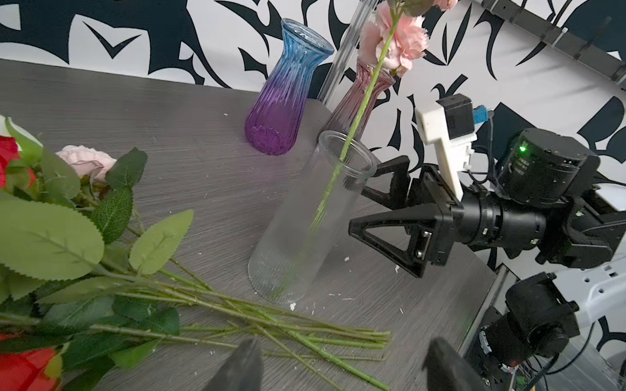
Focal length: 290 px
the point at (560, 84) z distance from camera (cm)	58.2
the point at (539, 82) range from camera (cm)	60.7
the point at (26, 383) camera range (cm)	21.0
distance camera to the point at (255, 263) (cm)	37.7
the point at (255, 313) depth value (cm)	32.8
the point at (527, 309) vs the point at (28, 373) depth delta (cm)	18.5
